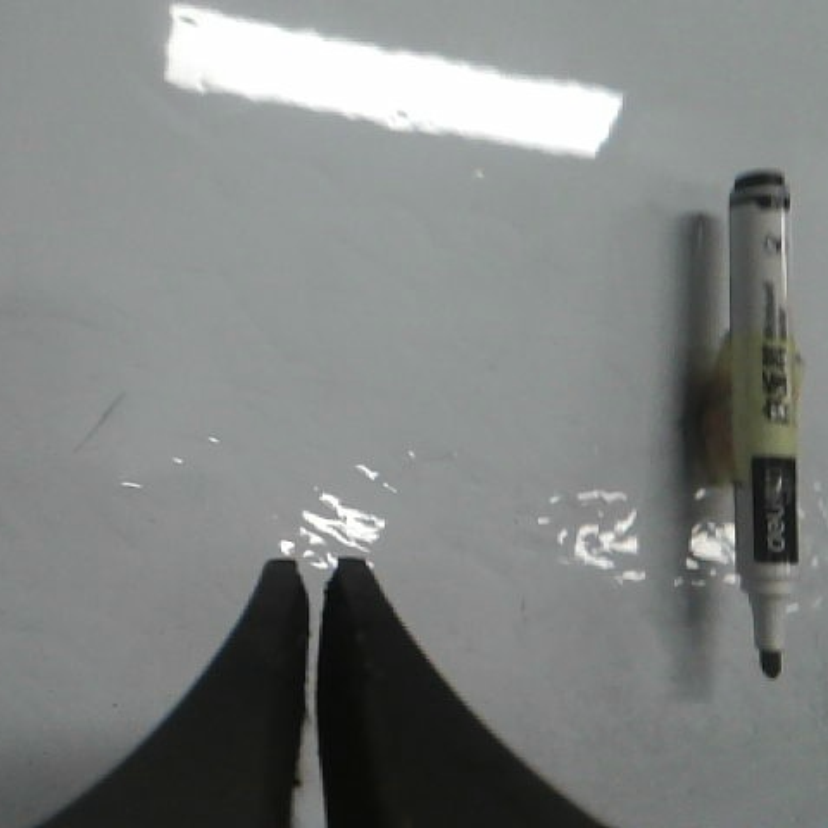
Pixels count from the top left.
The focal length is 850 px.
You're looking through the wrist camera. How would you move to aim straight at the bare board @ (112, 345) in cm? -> left 4.9, up 0.7
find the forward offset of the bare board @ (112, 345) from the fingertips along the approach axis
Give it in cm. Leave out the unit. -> 10.0
